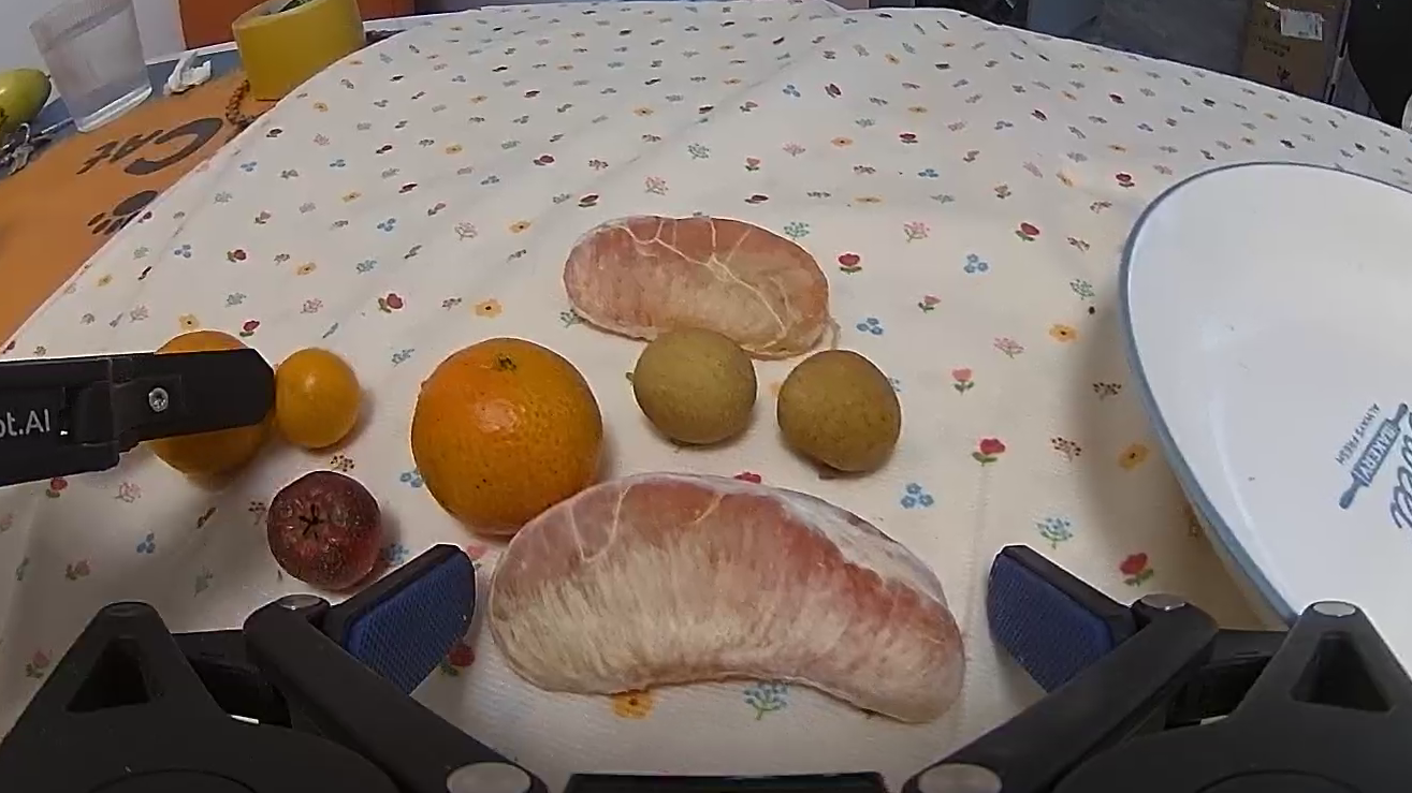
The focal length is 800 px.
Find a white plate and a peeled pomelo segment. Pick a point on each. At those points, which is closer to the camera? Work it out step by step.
White plate: pixel (1333, 343), depth ≈ 18.5 cm
Peeled pomelo segment: pixel (640, 581), depth ≈ 13.9 cm
Compare the depths: 13.9 < 18.5
Closer: peeled pomelo segment
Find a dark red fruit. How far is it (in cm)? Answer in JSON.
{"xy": [324, 517], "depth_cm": 15.0}
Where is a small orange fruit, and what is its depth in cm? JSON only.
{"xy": [509, 421], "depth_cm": 15.4}
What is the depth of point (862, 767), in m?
0.126
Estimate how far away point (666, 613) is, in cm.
13.6
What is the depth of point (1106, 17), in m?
2.301
